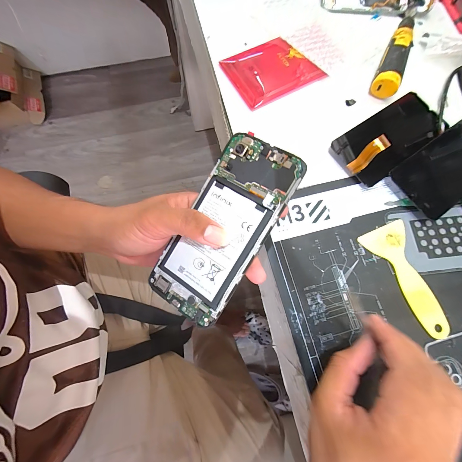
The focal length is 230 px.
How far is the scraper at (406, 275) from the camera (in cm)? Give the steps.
Opposite edges: (384, 225), (436, 339)
Actual span across the line of sight ≈ 13.5 cm
Span in the image = √((436 - 384)² + (339 - 225)²) = 125 px
Distance from the camera = focal length · actual span / span in the image = 230 · 13.5 / 125 = 24.8 cm
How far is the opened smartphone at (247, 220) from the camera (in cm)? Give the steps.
Opposite edges: (276, 147), (179, 312)
Actual span across the line of sight ≈ 16.4 cm
Span in the image = √((276 - 179)² + (312 - 147)²) = 191 px
Distance from the camera = focal length · actual span / span in the image = 230 · 16.4 / 191 = 19.7 cm
